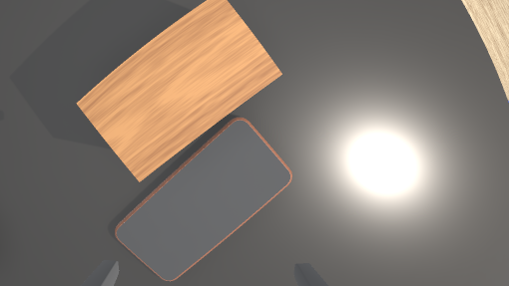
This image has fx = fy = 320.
Hey, is the hand aimed at the surface at [121, 119] to within about 3cm? no
How far would my fingertips travel in a straight line to get to the phone? about 14.9cm
How do I get my jaws over to the block? Need all three directions. left by 1.5cm; up by 6.3cm; forward by 8.2cm
Tell me the along-axis distance from the gripper's tips to the surface at [121, 119]. about 8.1cm
